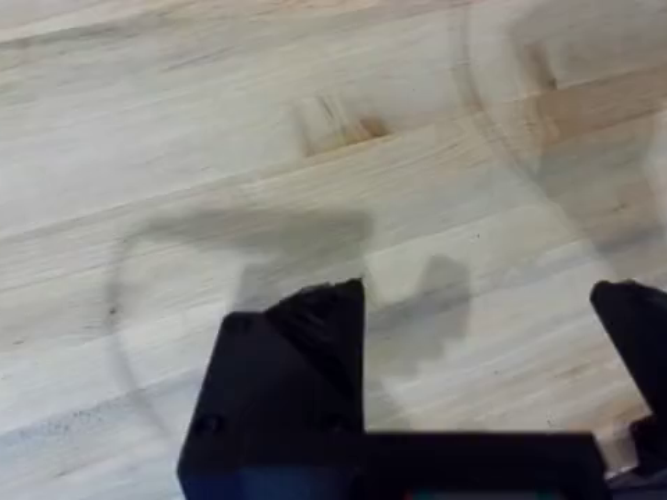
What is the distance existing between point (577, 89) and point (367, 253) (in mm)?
247

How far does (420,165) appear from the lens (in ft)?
1.414

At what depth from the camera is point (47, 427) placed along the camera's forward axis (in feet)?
1.280

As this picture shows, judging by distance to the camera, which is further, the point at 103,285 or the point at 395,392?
the point at 395,392

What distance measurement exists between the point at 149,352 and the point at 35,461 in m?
0.112

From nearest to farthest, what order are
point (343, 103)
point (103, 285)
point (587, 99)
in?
1. point (103, 285)
2. point (343, 103)
3. point (587, 99)

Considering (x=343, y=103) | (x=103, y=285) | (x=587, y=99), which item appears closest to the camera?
(x=103, y=285)

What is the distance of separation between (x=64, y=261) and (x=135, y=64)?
0.523 ft

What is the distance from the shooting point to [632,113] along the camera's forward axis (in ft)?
1.507

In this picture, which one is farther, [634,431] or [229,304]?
[634,431]

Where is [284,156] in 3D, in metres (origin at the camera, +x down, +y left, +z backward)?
(-0.076, 0.040, -0.415)

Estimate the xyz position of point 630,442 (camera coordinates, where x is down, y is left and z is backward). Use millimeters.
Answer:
(180, -278, -456)

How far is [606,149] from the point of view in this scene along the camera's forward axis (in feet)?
1.495

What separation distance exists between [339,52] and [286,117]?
0.071 m

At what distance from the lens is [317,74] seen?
41.9cm

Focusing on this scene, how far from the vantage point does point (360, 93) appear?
42.4 centimetres

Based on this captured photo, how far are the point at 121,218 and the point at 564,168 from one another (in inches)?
14.93

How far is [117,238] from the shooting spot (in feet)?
1.305

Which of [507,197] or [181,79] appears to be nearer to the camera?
[181,79]

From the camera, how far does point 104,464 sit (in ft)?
1.296

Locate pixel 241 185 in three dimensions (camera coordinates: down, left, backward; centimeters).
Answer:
(-5.2, 7.3, -41.1)

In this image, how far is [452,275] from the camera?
0.434 meters

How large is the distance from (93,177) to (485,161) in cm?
31.9
